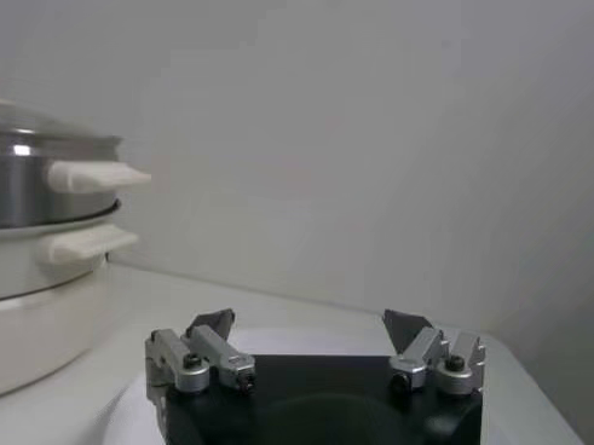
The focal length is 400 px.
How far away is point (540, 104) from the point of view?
523 millimetres

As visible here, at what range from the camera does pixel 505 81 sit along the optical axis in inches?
20.65

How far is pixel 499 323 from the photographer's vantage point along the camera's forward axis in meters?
0.585

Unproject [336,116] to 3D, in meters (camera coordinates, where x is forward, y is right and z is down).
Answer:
(0.570, 0.057, -0.152)

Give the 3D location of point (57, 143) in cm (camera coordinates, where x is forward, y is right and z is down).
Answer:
(30.8, -18.9, -6.3)

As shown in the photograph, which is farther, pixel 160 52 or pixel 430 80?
pixel 160 52

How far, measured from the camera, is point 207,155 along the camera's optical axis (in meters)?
0.620

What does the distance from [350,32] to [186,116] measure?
0.276 meters

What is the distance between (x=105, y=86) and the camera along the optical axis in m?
0.638

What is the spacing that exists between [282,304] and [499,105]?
41.0 cm

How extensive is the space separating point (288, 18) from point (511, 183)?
0.389 meters

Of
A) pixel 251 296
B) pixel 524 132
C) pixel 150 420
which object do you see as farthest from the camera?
pixel 251 296

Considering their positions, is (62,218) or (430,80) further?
(430,80)

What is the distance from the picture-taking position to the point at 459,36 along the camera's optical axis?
52.5cm

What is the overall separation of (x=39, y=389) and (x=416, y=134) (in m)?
0.522

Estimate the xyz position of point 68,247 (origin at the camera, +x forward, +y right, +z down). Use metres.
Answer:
(0.313, -0.183, 0.020)

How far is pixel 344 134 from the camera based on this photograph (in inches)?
22.52

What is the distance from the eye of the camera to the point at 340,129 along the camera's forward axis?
571 millimetres

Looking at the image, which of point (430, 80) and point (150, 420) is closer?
point (150, 420)

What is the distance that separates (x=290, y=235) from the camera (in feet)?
2.003

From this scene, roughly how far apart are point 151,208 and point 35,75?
30.1 cm

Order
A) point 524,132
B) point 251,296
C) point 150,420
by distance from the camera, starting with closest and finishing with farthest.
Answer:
point 150,420, point 524,132, point 251,296

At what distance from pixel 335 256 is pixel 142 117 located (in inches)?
15.06
